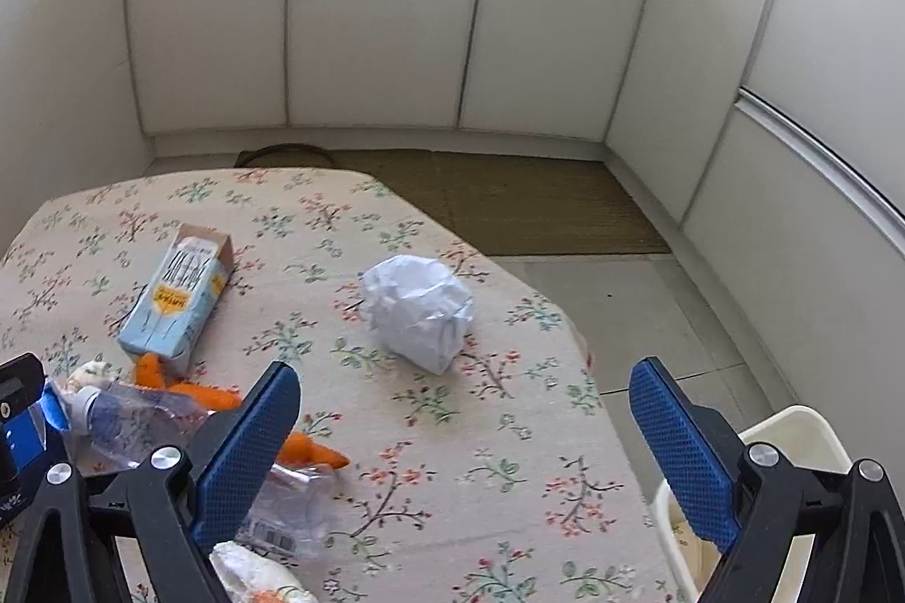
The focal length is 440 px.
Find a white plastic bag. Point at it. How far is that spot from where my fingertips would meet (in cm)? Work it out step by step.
Where the fingertips would meet: pixel (468, 368), depth ≈ 12.9 cm
White plastic bag: pixel (420, 312), depth ≈ 26.7 cm
Forward = object depth - fingertip depth = 26.7 - 12.9 = 13.8 cm
Right of the fingertips ≈ -2.9 cm
Down from the fingertips ≈ 0.3 cm
Distance = √(forward² + right² + down²) = √(13.8² + (-2.9)² + 0.3²) = 14.1 cm
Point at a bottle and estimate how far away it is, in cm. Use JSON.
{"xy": [126, 420], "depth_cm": 18.2}
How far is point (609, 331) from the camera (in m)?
0.699
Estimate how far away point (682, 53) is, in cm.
75.8
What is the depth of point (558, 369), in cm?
30.4
